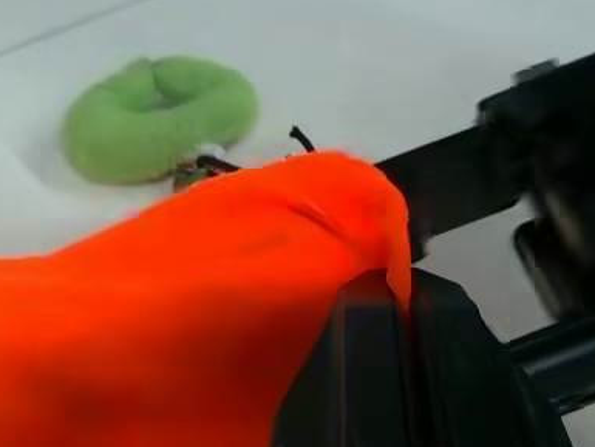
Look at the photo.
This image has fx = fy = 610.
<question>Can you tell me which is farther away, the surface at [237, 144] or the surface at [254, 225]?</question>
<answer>the surface at [237, 144]</answer>
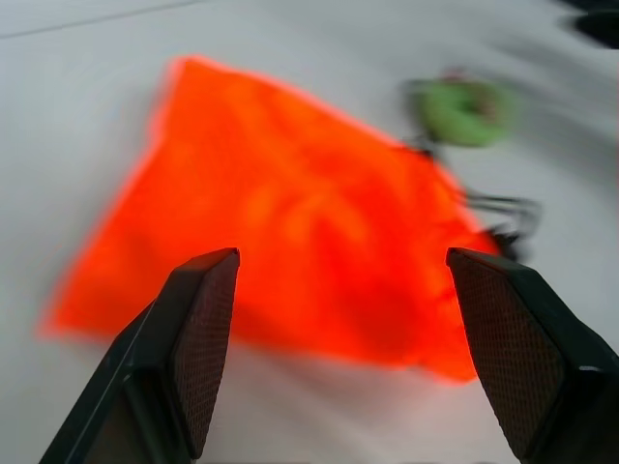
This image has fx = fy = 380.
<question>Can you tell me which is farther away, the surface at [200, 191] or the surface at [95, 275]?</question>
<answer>the surface at [200, 191]</answer>
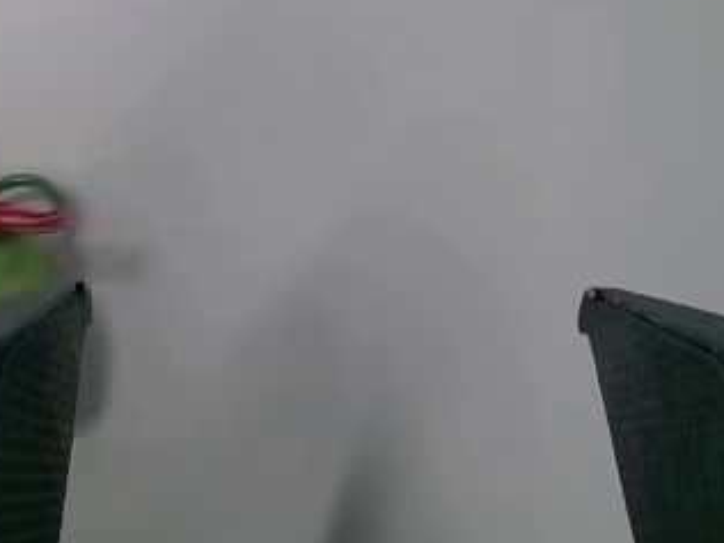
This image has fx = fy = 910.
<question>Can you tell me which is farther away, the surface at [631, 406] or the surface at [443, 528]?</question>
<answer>the surface at [443, 528]</answer>
